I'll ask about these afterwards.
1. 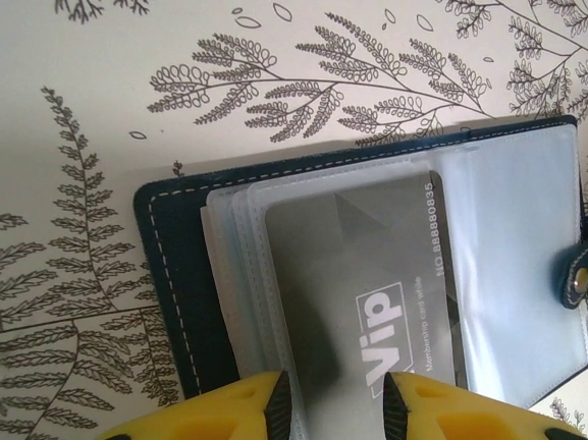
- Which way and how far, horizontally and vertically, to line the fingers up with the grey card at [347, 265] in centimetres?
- 0.3 cm right, 2.2 cm up
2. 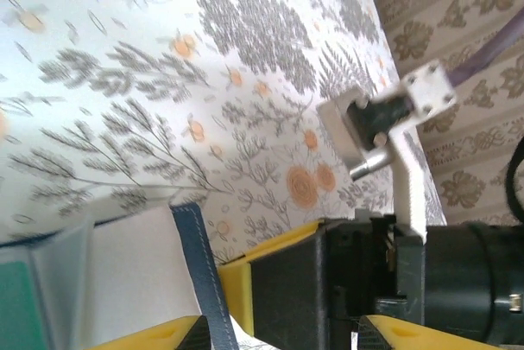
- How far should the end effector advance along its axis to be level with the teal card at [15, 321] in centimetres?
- Around 2.7 cm
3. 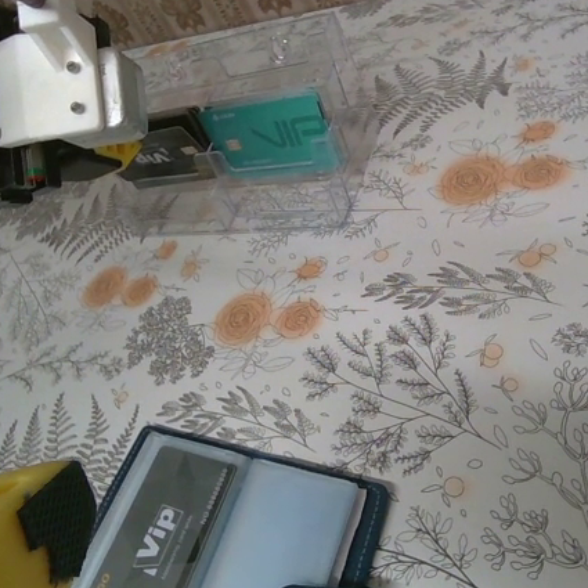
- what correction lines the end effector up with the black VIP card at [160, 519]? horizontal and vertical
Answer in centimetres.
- 9.5 cm left, 15.1 cm down
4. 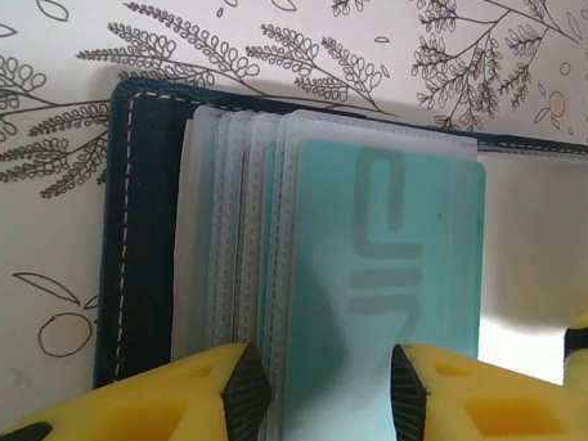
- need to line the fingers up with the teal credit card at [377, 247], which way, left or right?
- Right
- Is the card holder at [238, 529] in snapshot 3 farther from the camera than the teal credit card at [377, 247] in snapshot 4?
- Yes
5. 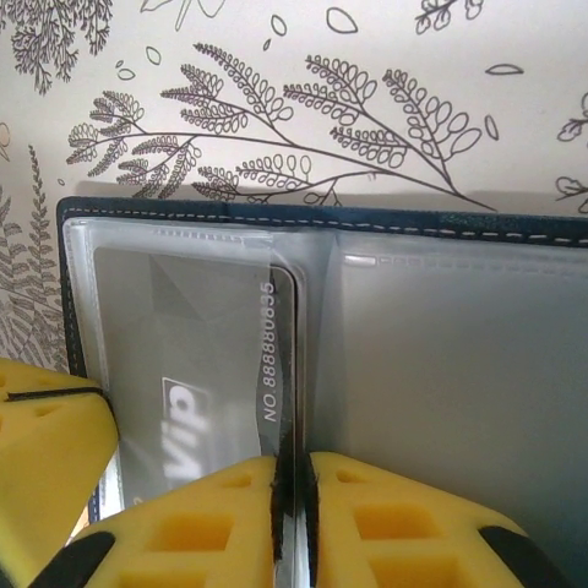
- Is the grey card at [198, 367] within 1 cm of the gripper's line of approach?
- No
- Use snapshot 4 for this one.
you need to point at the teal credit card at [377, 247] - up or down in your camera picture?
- Up
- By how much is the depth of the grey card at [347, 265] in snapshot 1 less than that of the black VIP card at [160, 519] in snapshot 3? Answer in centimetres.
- 16.5 cm
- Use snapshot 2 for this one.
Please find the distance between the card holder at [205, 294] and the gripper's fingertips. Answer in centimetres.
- Around 7.7 cm
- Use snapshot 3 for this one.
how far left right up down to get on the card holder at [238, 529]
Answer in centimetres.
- 5.3 cm left, 14.2 cm down
